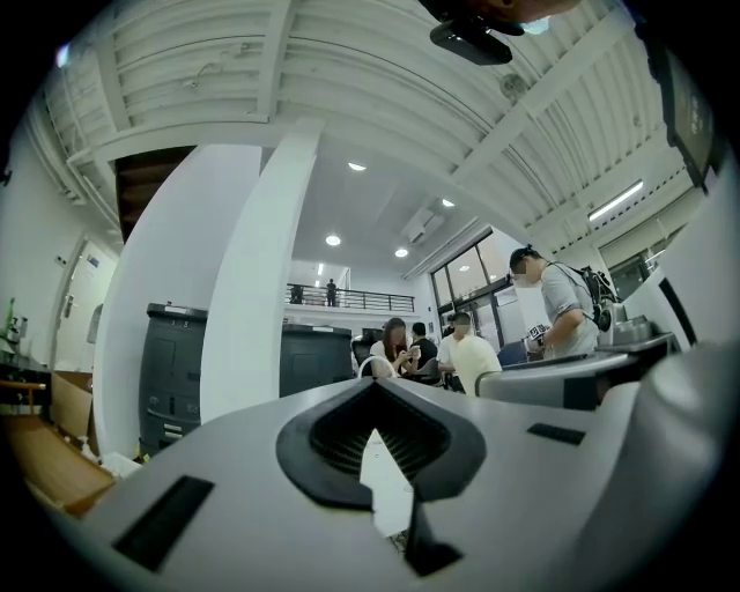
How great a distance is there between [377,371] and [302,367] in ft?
2.20

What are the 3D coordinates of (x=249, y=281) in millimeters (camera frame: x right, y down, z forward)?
(-369, -38, 466)

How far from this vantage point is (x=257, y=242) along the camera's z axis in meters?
0.52

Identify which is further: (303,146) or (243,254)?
(303,146)

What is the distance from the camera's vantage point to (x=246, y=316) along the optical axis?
435 millimetres

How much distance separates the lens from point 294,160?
0.71 meters

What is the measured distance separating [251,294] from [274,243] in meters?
0.19

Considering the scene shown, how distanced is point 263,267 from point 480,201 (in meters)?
2.00

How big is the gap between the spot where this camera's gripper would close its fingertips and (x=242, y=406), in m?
0.49

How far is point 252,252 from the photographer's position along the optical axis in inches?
19.60

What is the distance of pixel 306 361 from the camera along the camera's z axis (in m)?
0.90

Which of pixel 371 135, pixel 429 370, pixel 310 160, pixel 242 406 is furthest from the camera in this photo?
pixel 429 370

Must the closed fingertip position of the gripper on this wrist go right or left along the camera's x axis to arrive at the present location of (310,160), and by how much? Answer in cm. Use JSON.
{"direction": "left", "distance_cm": 32.5}

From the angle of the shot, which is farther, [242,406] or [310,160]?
[310,160]

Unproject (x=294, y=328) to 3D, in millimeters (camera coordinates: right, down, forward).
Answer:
(-422, 193, 905)

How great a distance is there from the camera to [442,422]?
60mm

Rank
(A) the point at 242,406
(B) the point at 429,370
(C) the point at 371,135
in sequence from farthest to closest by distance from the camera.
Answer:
(B) the point at 429,370 > (C) the point at 371,135 > (A) the point at 242,406

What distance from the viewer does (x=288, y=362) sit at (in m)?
0.84

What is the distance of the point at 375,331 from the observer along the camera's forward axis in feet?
5.53

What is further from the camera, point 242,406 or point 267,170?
point 267,170

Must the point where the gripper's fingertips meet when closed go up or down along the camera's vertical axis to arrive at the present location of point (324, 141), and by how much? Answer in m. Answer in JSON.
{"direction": "up", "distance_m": 1.151}

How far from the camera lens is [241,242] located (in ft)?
1.61

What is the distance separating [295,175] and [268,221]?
312 millimetres

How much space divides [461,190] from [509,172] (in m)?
0.68

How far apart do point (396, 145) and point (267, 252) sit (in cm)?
138.0

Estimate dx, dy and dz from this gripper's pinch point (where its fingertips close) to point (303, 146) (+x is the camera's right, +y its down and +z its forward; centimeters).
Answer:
(-38.8, -88.8, 66.3)

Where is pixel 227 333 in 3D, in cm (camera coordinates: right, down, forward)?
(-39.7, 11.0, 39.6)
